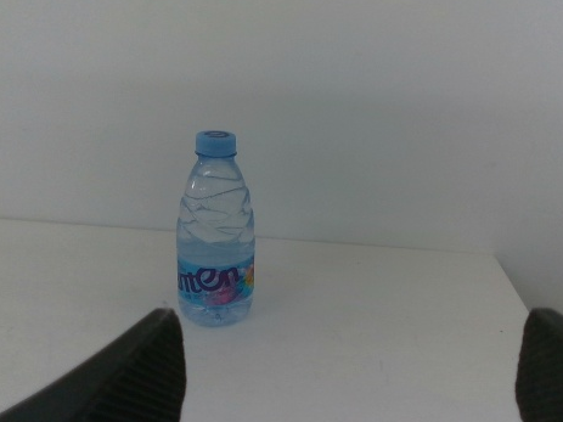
- How far forward along the approach axis does the bottle @ column 217, row 243 sit relative to the gripper's fingertips, in inches? A rough figure will do. Digits only.
= 12
- Determine if the end effector, advanced 6.6 inches along its pointing direction, would still be short of the blue cap @ column 217, row 141. (yes/no)
= yes
- Do I correct left or right to get aligned with the blue cap @ column 217, row 141?
= left
- which way to nudge the arm for the bottle @ column 217, row 243, left or right
= left
